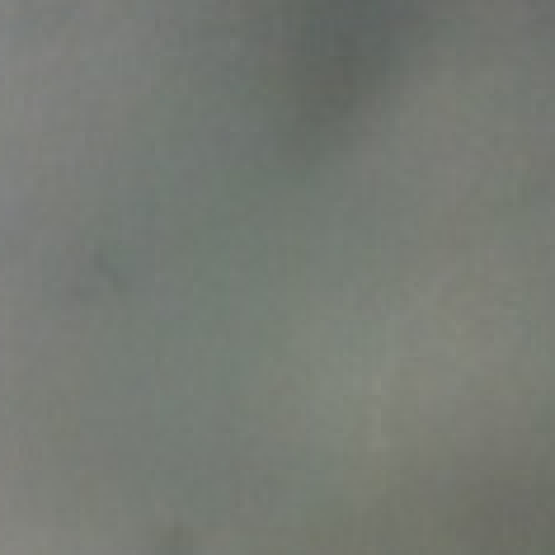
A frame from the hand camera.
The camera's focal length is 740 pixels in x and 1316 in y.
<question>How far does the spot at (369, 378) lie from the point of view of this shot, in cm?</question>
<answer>13 cm</answer>
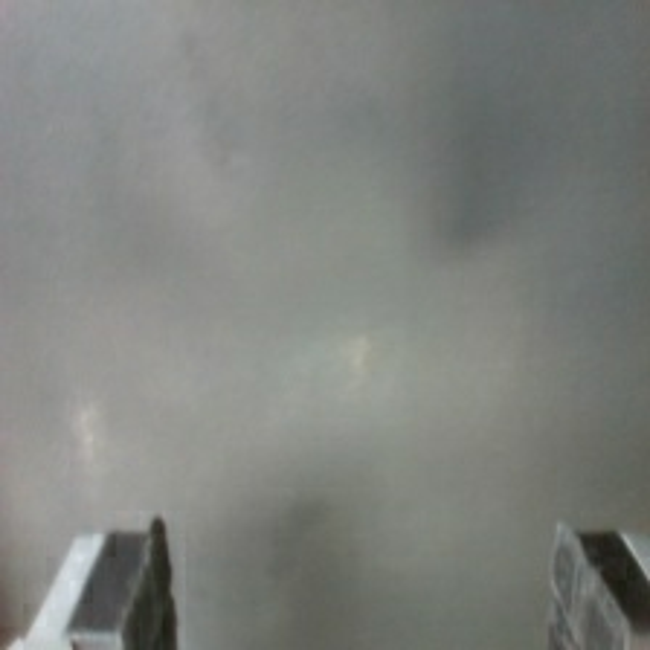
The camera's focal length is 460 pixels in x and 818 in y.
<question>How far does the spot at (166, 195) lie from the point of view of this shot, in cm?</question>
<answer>10 cm</answer>
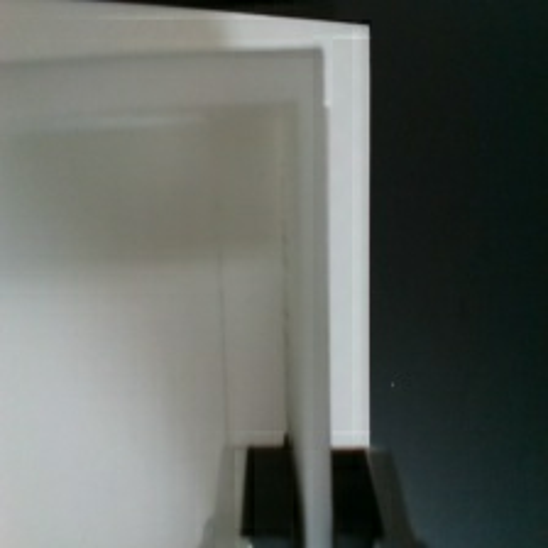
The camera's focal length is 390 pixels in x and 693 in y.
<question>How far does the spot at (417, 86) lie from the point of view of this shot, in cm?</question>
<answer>21 cm</answer>
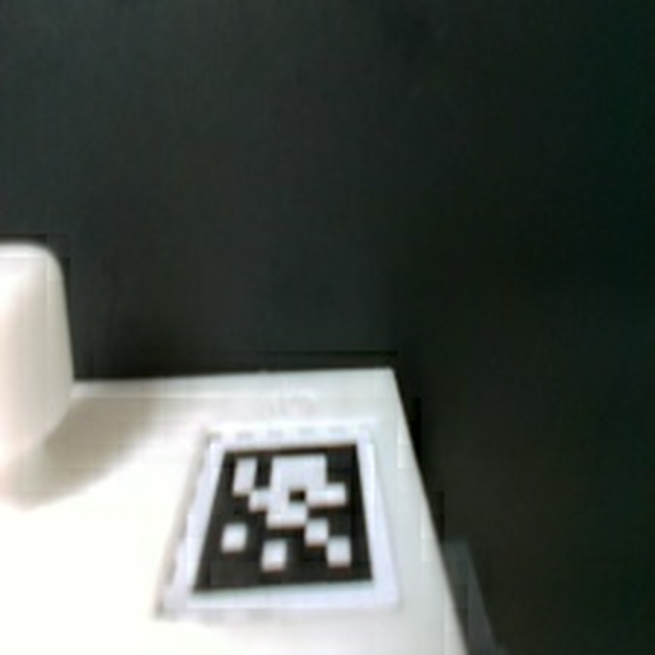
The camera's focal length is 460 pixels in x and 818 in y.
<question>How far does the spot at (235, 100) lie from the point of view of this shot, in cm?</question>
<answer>8 cm</answer>
